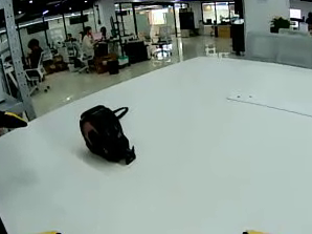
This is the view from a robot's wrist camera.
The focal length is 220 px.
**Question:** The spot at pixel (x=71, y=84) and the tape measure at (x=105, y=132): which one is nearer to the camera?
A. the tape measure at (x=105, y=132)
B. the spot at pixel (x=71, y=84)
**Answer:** A

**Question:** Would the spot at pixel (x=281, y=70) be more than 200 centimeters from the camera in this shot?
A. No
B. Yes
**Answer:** A

